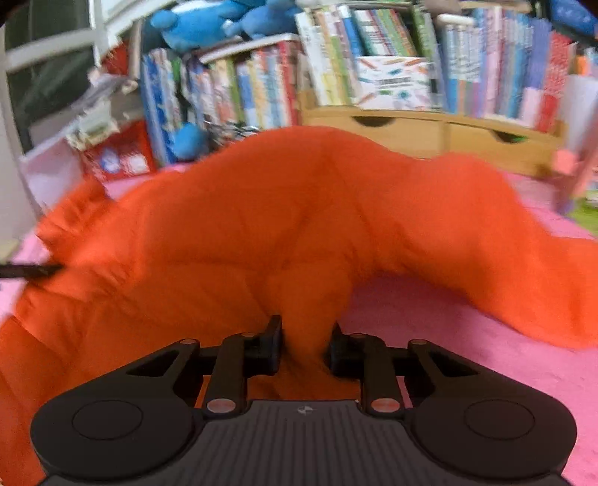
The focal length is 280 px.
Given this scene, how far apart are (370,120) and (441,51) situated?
18.9cm

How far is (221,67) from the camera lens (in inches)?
17.59

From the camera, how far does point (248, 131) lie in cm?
52.6

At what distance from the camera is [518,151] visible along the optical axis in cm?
34.1

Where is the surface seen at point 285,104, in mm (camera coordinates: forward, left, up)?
(470, 37, 291)

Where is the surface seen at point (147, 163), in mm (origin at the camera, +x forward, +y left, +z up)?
(565, 375, 227)

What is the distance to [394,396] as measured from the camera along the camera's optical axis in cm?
6.0

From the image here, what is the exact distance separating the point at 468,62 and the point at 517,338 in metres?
0.419

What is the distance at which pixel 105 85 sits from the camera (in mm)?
421

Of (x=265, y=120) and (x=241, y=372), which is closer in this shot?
(x=241, y=372)

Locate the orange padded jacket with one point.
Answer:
[291,225]

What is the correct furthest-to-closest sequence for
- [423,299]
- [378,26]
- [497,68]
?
[378,26], [497,68], [423,299]

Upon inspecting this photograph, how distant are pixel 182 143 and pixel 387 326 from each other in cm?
52.2

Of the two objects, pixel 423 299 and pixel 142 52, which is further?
pixel 142 52

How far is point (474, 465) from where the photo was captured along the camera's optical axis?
0.033 meters

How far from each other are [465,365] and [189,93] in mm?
634

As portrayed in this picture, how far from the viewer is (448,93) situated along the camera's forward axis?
361mm

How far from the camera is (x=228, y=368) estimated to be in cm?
7.2
